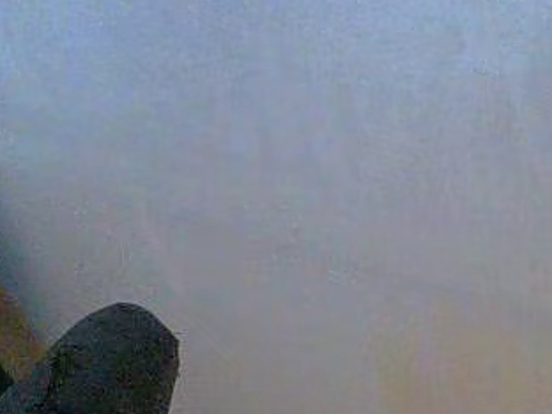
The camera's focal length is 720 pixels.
The surface at [55, 379] — depth in meters? 0.07
Which sits closer to the camera, the surface at [41, 383] or the surface at [545, 121], in this frame? surface at [41, 383]
In this picture, how far from the camera is the surface at [149, 384] in meters? 0.09
Distance from the surface at [545, 121] to the surface at [55, 379] in meters? 0.12
